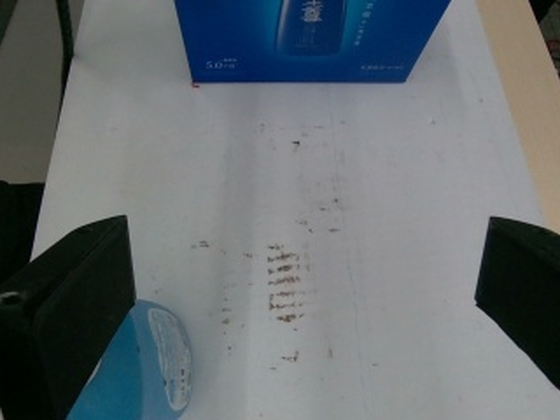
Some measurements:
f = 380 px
Guess how far the spot at pixel (170, 142) is from the lens. -> The depth is 0.40 m.
Guess how far the spot at pixel (237, 93) is from the lens. -> The depth is 0.43 m.
Guess how far the blue box at (310, 41) is from the lens. -> The depth is 0.38 m.
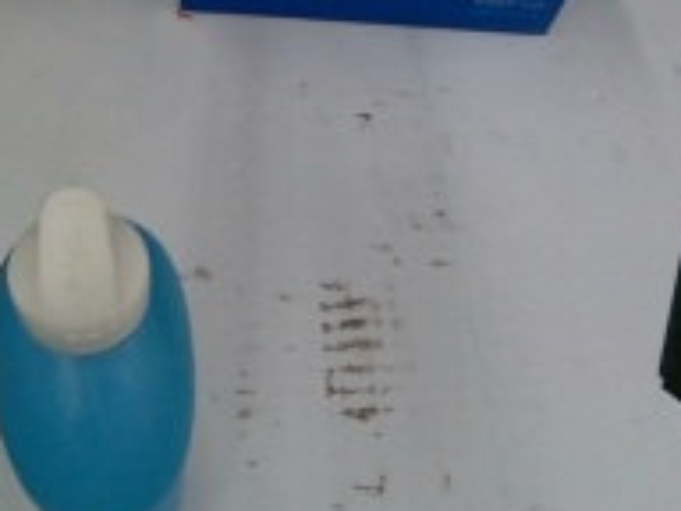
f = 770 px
Guess how far the spot at pixel (356, 306) is from the lens. -> The depth is 0.40 m.
Guess how far the bottle at (97, 424) is from the lens. -> The depth is 0.18 m.
Guess how far the spot at pixel (448, 182) is from the lens. -> The depth is 0.45 m.
